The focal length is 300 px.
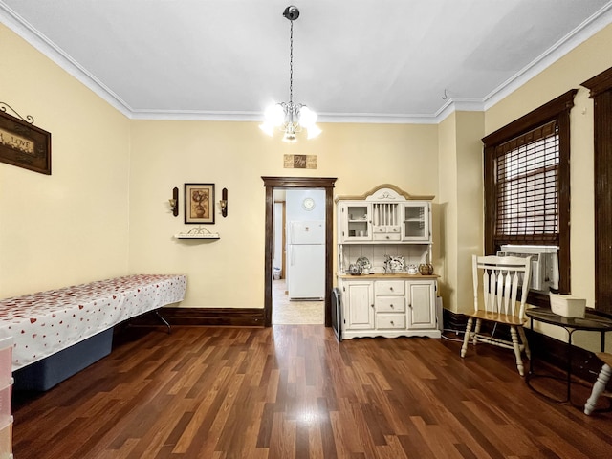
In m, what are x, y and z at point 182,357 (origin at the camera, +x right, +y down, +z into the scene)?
(-1.31, 1.35, 3.12)

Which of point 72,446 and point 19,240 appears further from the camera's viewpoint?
point 19,240

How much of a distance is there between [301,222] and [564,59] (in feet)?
14.9

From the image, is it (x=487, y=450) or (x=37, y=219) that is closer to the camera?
(x=487, y=450)

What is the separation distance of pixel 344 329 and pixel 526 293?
1944mm

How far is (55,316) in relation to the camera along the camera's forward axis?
2.11 metres

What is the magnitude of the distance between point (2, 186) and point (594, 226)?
4.92m

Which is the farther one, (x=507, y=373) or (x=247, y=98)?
(x=247, y=98)

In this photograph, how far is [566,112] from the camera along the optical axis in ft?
8.95

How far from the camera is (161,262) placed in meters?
4.18

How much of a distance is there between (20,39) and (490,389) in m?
4.96

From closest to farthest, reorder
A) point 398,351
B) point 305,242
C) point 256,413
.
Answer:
point 256,413 < point 398,351 < point 305,242

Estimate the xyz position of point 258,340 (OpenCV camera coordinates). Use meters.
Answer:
(-0.58, 1.37, 3.64)

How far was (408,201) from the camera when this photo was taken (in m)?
3.88

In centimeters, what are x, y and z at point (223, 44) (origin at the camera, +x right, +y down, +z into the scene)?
(-76, -170, 271)

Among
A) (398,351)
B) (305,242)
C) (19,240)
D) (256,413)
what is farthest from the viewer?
(305,242)

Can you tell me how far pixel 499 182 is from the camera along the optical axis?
12.0 ft

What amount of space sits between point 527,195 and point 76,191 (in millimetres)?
4911

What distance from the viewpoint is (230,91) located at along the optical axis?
358 cm

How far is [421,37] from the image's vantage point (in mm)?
2629

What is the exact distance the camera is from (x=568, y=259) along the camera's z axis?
107 inches

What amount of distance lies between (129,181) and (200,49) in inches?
90.1

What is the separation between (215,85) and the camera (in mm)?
3449
